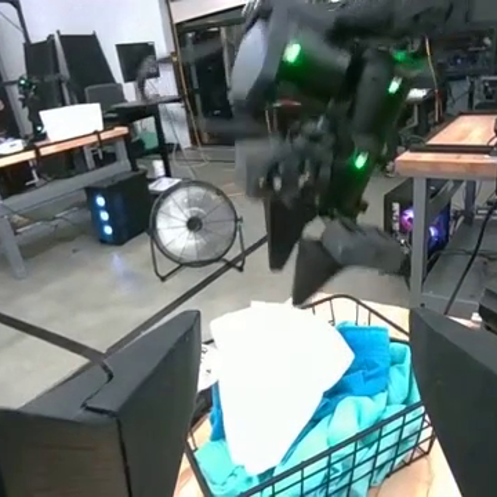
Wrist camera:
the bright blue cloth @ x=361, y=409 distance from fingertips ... 39 cm
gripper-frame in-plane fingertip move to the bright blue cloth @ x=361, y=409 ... right 8 cm; down 25 cm
